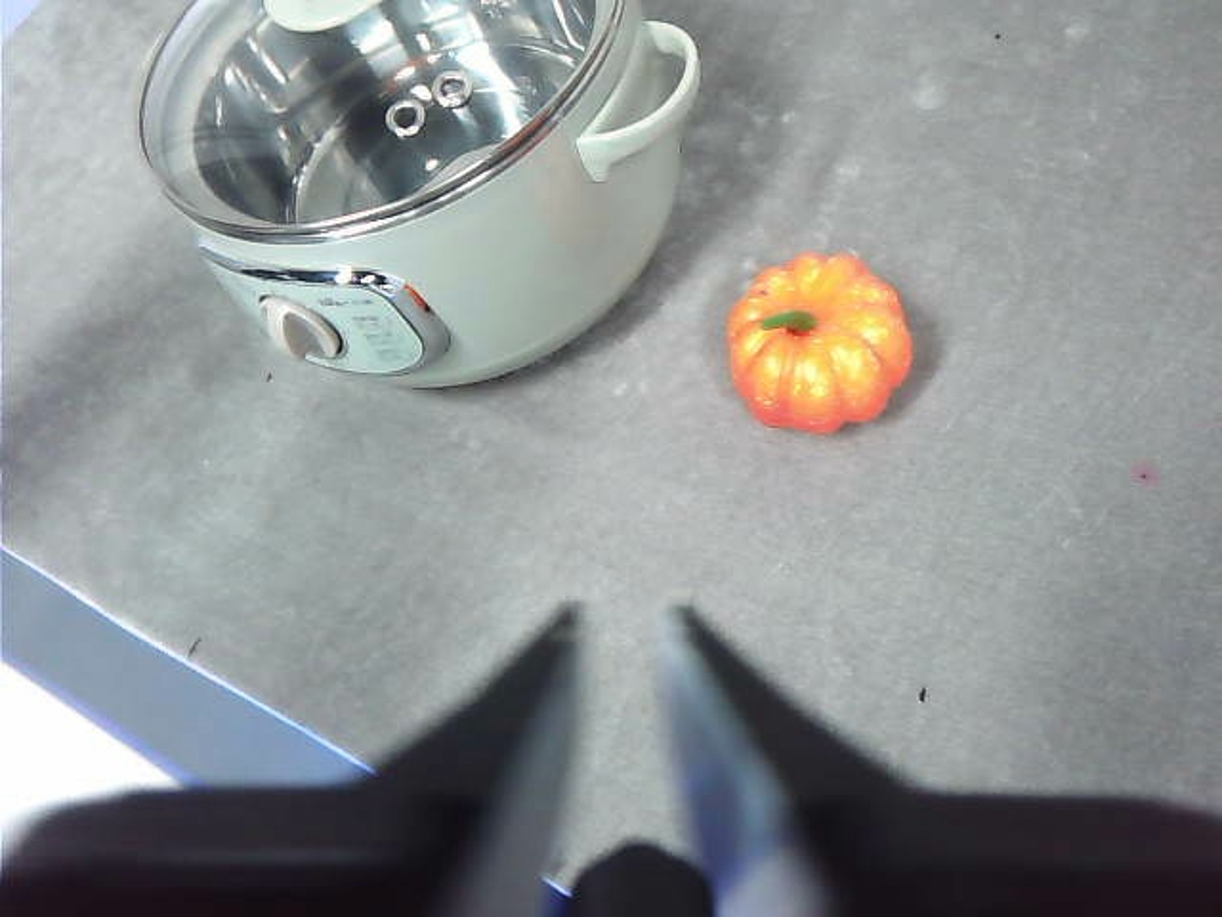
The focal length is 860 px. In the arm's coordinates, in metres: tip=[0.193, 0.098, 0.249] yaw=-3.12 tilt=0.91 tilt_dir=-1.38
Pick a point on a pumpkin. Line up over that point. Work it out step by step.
Pumpkin: at (821, 342)
Going straight down, the gripper lands at: (743, 821)
Gap right in the picture: about 0.048 m
Gap up in the picture: about 0.180 m
Picture right, in the arm's axes = (cos(yaw), sin(yaw)) = (cos(-3.12), sin(-3.12)) = (-1.000, -0.022)
Picture up, in the arm's axes = (-sin(yaw), cos(yaw)) = (0.022, -1.000)
Move = gap right * picture right + gap up * picture up = 0.048 * (-1.000, -0.022) + 0.180 * (0.022, -1.000) = (-0.044, -0.181) m
Goal = tip + move = (0.193, 0.098) + (-0.044, -0.181) = (0.149, -0.083) m
Length of the move = sqrt((-0.044)^2 + (-0.181)^2) = 0.186 m
Lined up to begin with (within 0.02 m)? 0.186 >= 0.02, so no
